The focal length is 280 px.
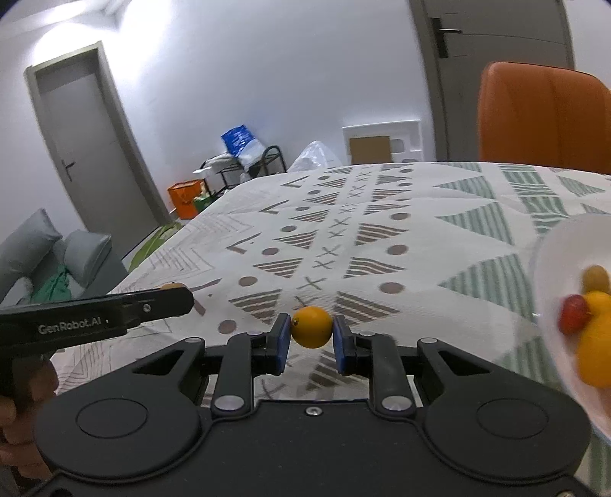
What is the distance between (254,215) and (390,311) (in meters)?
0.249

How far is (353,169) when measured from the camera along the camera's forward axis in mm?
428

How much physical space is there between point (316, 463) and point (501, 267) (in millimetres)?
208

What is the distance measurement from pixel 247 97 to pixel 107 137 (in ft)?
4.731

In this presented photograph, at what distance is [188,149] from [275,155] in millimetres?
890

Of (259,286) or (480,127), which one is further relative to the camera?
(480,127)

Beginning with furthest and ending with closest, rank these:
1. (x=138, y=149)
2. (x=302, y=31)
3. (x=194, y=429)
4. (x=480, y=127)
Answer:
(x=138, y=149)
(x=302, y=31)
(x=480, y=127)
(x=194, y=429)

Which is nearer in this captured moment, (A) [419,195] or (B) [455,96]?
(A) [419,195]

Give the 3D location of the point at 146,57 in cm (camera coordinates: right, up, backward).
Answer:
(-140.9, 163.1, -166.1)

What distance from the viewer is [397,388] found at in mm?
62

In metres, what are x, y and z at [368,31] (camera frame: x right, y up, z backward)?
(0.289, 1.166, -1.154)

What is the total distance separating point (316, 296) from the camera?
0.216 metres

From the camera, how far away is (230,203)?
1.474 ft

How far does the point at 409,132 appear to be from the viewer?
1.417 m

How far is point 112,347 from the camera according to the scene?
227 mm

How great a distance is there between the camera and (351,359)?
0.091 m

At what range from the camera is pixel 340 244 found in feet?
0.875
